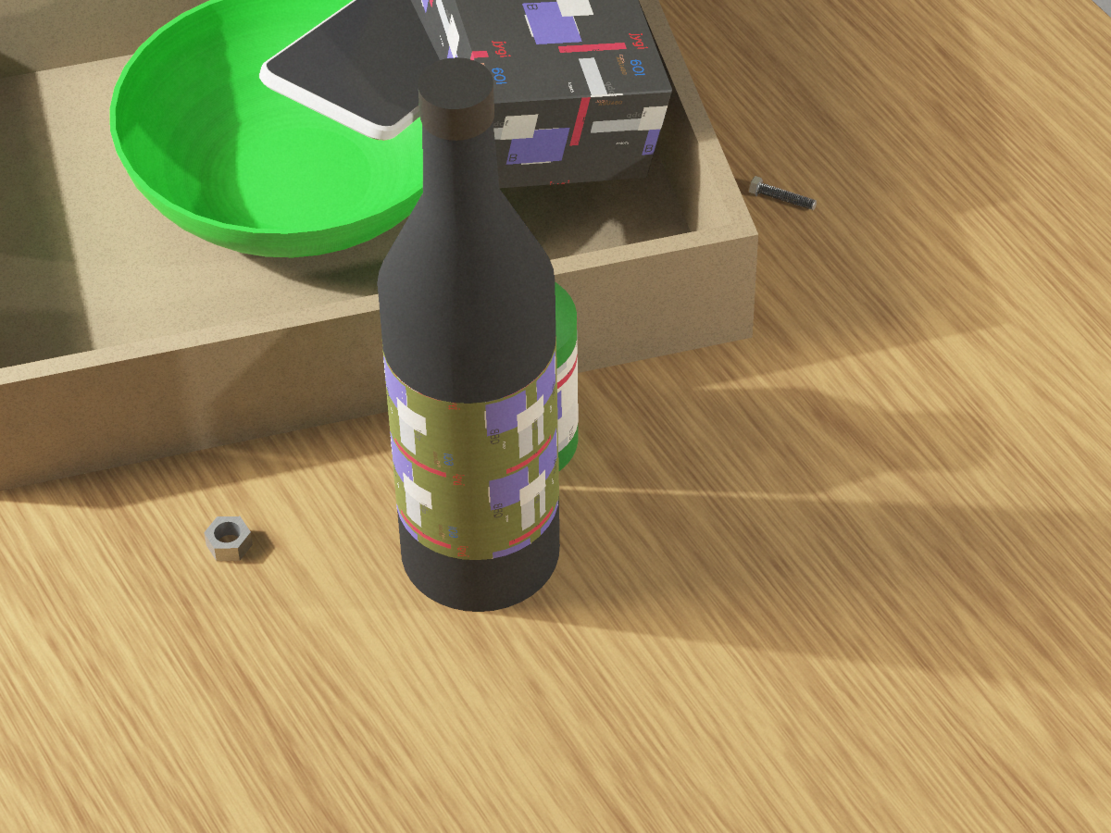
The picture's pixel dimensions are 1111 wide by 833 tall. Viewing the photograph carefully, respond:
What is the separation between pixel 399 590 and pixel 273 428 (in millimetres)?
116

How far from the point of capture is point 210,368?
136.3 centimetres

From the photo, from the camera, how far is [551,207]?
4.938 ft

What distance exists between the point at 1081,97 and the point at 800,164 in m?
0.164

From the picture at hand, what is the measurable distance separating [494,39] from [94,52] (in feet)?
0.915

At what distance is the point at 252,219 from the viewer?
1496mm

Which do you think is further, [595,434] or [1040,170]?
[1040,170]

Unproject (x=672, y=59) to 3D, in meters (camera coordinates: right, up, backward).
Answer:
(0.060, 0.184, -1.473)

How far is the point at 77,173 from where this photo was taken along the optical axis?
5.007 ft

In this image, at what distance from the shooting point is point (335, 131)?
153.9 centimetres

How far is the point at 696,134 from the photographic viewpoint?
1.436 m

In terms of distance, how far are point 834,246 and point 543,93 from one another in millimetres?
190

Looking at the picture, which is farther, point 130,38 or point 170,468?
point 130,38

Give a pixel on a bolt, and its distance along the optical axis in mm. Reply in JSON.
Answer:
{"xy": [780, 193], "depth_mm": 1505}

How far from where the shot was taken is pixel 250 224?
1.493 meters

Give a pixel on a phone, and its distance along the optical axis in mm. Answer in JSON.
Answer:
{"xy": [358, 67], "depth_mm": 1433}

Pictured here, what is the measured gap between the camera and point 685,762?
1282 millimetres

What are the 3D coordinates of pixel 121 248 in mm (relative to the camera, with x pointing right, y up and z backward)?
(-226, 88, -1490)

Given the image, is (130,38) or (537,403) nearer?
(537,403)
